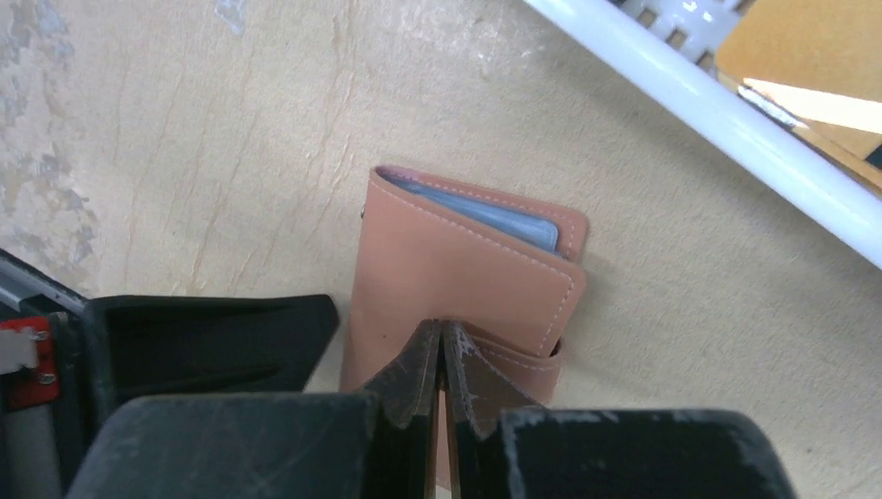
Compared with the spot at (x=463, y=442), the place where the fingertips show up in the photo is higher.
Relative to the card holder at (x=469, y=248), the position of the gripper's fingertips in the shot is lower.
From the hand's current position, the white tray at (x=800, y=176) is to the right.
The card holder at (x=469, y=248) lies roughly 30 millimetres from the fingertips.
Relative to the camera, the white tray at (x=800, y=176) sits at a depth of 82 millimetres.
